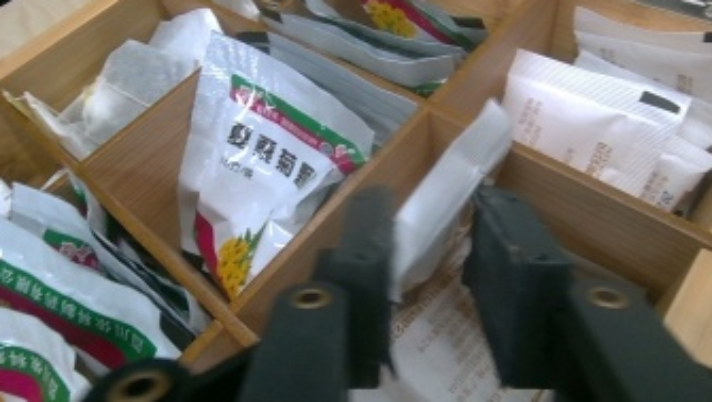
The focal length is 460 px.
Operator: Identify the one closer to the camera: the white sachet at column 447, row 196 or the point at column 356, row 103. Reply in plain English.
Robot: Between the white sachet at column 447, row 196 and the point at column 356, row 103, the lens is nearest to the white sachet at column 447, row 196.
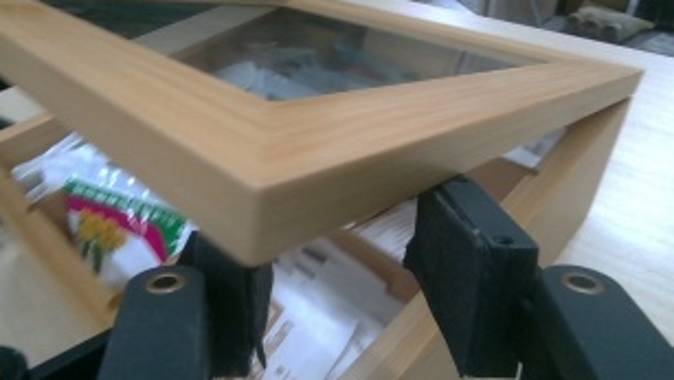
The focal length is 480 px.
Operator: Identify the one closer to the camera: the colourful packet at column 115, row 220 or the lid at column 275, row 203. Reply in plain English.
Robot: Between the colourful packet at column 115, row 220 and the lid at column 275, row 203, the lens is nearest to the lid.
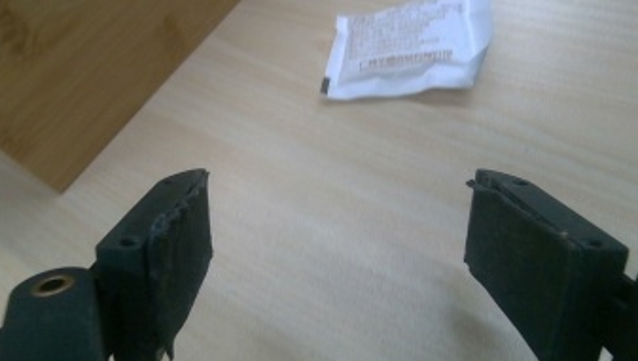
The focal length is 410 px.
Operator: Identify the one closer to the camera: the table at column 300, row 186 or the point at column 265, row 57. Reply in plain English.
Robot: Between the table at column 300, row 186 and the point at column 265, row 57, the lens is nearest to the table at column 300, row 186.
